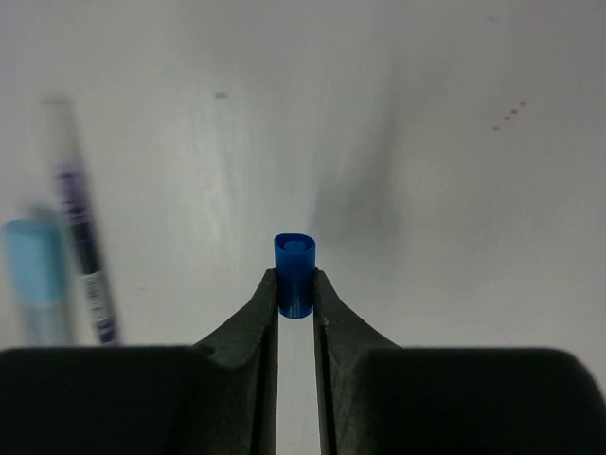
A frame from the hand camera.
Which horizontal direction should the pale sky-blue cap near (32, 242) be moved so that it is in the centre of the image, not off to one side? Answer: right
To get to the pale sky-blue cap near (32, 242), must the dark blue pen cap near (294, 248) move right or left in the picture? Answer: left
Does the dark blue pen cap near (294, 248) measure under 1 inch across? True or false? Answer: true
